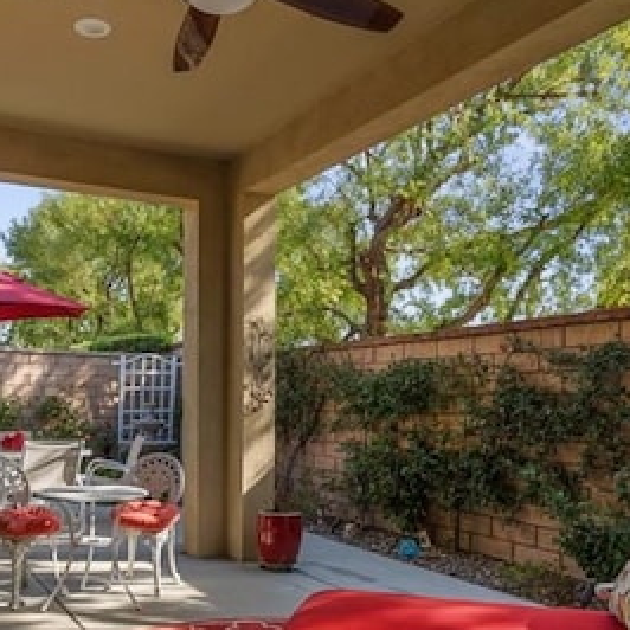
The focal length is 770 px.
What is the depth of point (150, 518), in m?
4.62
